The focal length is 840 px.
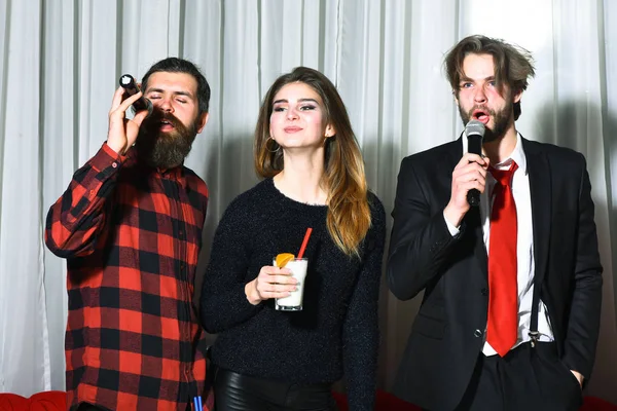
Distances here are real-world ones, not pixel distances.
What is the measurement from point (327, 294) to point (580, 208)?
0.70 metres

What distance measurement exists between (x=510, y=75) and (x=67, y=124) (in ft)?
5.60

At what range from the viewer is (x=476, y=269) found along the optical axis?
204cm

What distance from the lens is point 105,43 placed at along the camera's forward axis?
3139 mm

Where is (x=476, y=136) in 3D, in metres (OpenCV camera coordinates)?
(0.40, -0.16, 1.98)

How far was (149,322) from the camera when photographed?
2057mm

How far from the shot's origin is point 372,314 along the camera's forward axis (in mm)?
2246

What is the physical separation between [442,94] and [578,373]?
60.2 inches

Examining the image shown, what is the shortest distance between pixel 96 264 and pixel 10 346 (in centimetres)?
119

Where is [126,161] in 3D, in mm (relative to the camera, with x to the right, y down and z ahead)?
(-470, -113, 2176)

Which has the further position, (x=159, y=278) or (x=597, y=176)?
(x=597, y=176)

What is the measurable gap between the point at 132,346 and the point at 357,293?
60 centimetres

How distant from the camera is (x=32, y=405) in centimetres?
283

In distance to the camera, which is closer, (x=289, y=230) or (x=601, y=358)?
(x=289, y=230)

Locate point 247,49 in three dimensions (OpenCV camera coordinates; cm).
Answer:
(-24, -61, 329)

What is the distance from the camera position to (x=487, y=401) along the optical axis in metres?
1.99

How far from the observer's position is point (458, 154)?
7.13ft

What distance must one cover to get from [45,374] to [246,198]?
131 centimetres

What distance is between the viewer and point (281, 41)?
3355 mm

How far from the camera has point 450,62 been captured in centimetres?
226
